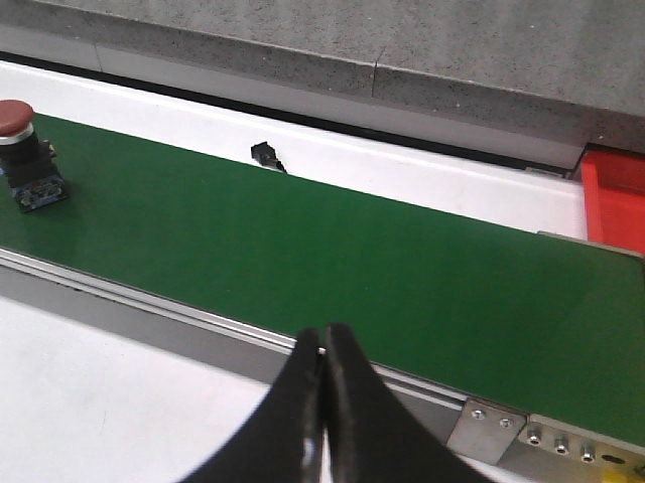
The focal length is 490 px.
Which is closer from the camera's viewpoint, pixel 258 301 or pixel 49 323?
pixel 258 301

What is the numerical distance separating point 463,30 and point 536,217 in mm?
232

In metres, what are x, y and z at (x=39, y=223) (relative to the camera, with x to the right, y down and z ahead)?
(-0.206, -0.004, 0.369)

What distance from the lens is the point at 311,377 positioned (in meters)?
0.09

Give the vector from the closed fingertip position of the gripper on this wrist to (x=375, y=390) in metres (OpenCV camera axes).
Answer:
(0.006, -0.005, -0.034)

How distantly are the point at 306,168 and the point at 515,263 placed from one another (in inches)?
9.96

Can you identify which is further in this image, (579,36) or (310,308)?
(579,36)

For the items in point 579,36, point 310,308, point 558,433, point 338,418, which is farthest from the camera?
point 579,36

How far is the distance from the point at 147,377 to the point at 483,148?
16.02 inches

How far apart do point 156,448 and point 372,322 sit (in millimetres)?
163

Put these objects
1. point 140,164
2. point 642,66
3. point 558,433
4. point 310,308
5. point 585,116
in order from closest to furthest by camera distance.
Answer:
point 558,433
point 310,308
point 140,164
point 585,116
point 642,66

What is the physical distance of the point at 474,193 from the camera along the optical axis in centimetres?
51.4

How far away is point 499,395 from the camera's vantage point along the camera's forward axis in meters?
0.28

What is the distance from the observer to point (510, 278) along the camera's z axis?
0.35m

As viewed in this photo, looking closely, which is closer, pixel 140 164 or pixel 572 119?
pixel 140 164

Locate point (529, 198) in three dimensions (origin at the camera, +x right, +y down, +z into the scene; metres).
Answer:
(0.215, -0.032, 0.510)

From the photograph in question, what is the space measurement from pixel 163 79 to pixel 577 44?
19.05 inches

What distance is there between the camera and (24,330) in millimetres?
384

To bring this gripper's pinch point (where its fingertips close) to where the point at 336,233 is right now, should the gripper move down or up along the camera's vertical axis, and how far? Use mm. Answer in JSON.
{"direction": "up", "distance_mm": 29}

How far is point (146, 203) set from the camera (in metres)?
0.39

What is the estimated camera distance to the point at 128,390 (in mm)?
352

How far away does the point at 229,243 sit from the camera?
360 millimetres

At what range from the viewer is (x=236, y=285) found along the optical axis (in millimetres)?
332

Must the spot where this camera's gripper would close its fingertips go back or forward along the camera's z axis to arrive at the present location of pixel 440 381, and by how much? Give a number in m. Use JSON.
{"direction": "forward", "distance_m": 0.172}

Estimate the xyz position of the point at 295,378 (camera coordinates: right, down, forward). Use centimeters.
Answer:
(-0.4, 2.6, 8.7)

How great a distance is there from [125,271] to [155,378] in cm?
8.3

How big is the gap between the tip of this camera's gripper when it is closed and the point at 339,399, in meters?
0.03
